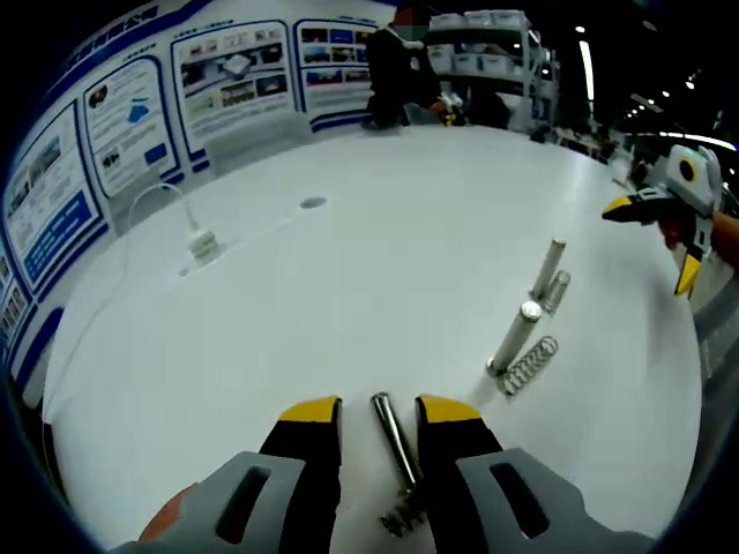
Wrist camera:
The distance between the lens and the spot at pixel (x=575, y=305) is 17 centimeters.
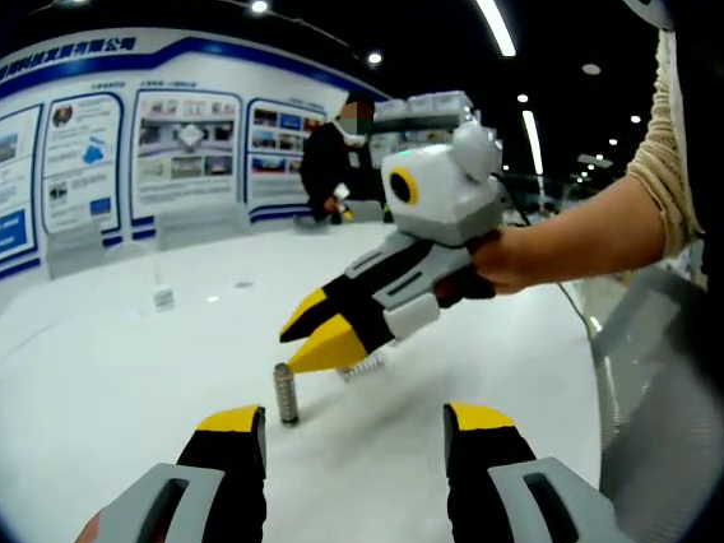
The distance between the lens and the spot at pixel (x=467, y=131) is 14 centimeters.
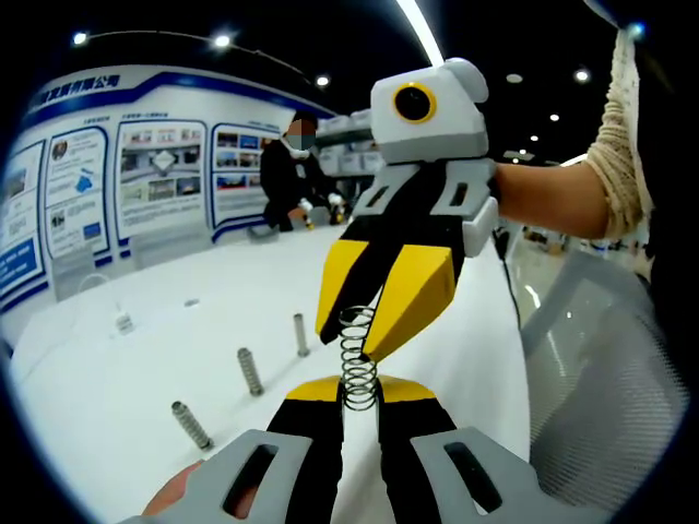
The distance between the lens and the spot at pixel (x=358, y=251) is 10 centimeters.
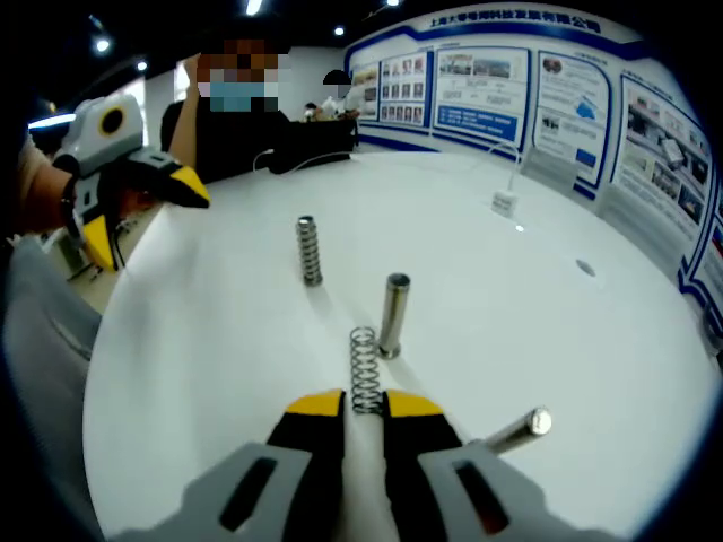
The distance between the lens and the pin near (x=392, y=313) is 12 centimeters.
